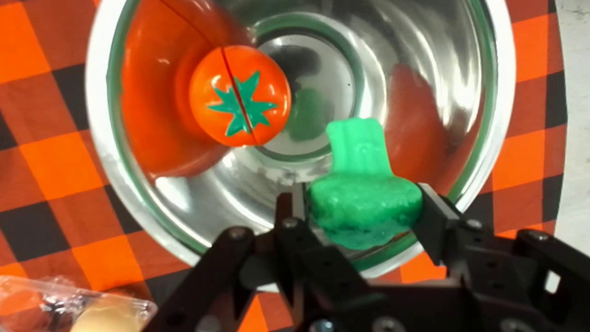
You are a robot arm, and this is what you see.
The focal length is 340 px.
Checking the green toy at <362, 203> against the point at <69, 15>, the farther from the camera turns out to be the point at <69, 15>.
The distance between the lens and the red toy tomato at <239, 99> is 181 millimetres.
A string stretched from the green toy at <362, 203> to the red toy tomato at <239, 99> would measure 87 millimetres.
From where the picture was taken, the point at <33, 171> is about 234 millimetres away.
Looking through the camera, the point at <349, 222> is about 141 millimetres away.
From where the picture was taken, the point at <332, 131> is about 174 millimetres away.
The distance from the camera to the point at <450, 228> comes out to 129 millimetres.
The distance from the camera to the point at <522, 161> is 265 millimetres.
